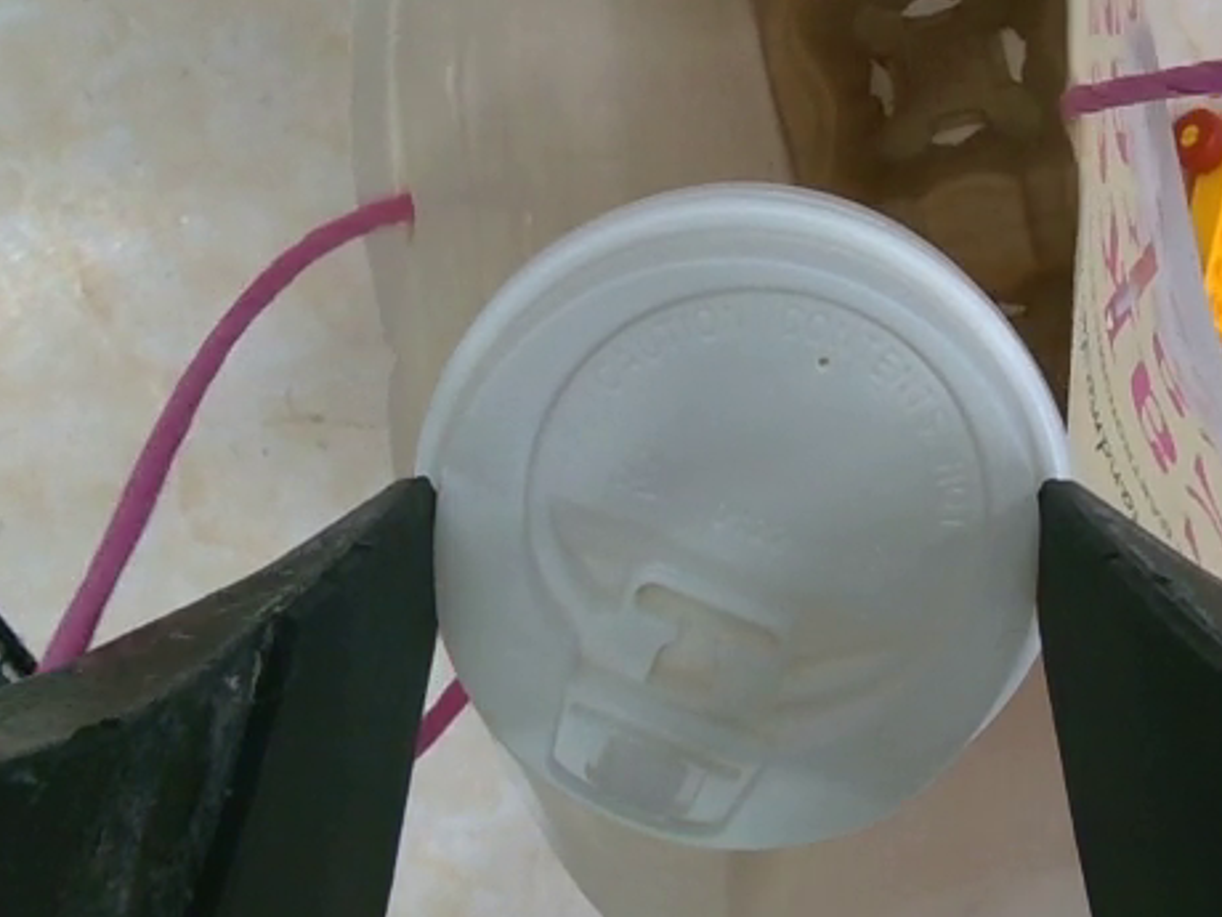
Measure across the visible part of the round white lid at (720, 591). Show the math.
Real span ≈ 8.2 cm
Edge pixels: (679, 839), (787, 188)
Apparent span = √((787 - 679)² + (839 - 188)²) = 660 px
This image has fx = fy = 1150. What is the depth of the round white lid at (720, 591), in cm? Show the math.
Depth = focal length × real span / apparent span = 1150 × 8.2 / 660 = 14.3 cm
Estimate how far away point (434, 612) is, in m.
0.135
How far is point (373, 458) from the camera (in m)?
0.355
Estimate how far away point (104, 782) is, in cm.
6.7
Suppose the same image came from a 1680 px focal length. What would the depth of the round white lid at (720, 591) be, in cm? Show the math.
Depth = focal length × real span / apparent span = 1680 × 8.2 / 660 = 20.9 cm
